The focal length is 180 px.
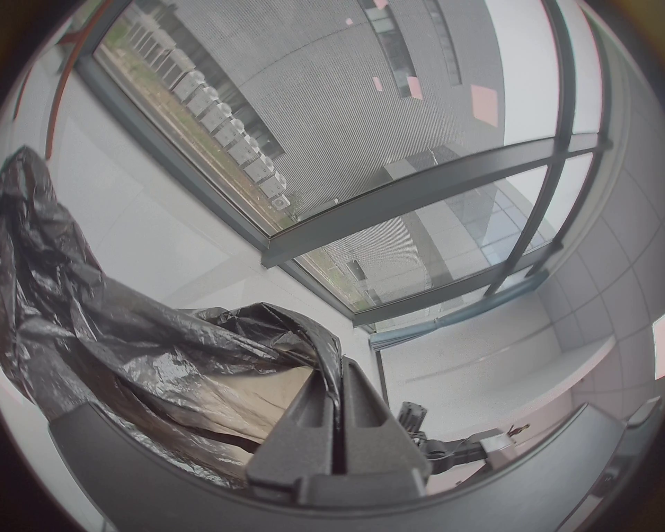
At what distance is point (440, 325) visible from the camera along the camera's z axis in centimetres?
233.3

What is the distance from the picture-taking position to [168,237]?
1.603 feet

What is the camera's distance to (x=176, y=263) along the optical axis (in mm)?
500
